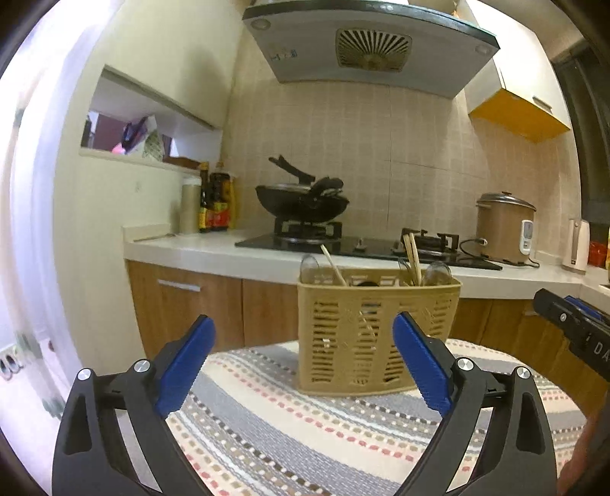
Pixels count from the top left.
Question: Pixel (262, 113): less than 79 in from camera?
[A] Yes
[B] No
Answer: A

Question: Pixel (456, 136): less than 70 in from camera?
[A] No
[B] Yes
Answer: B

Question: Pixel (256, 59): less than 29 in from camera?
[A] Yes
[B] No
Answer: B

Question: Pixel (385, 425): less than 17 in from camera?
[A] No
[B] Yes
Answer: B

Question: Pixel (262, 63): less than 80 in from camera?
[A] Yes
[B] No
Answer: A

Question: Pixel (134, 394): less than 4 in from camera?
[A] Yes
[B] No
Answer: A

